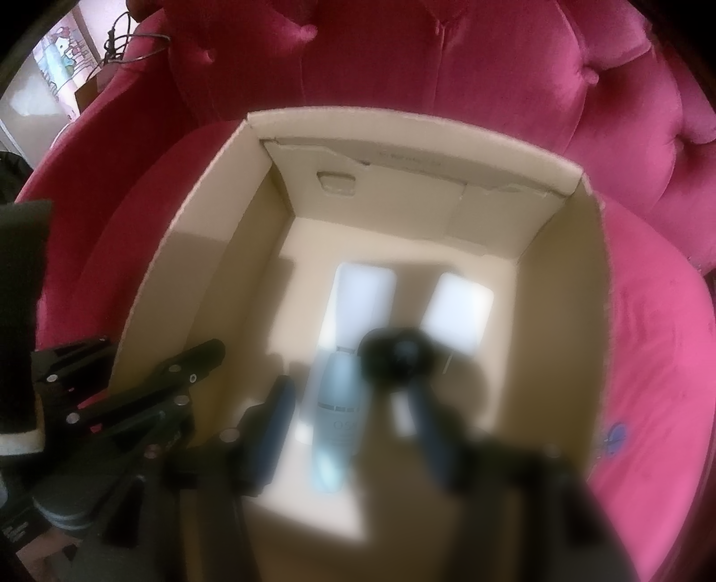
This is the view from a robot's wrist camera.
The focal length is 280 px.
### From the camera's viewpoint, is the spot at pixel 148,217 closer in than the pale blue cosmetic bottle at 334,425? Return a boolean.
false

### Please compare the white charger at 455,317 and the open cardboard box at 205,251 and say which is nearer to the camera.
The open cardboard box is nearer.

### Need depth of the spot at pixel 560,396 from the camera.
It's 10.1cm away.

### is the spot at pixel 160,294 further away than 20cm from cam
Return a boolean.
false

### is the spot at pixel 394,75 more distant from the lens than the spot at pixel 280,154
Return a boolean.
true

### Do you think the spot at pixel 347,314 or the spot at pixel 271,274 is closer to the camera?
That's the spot at pixel 347,314.

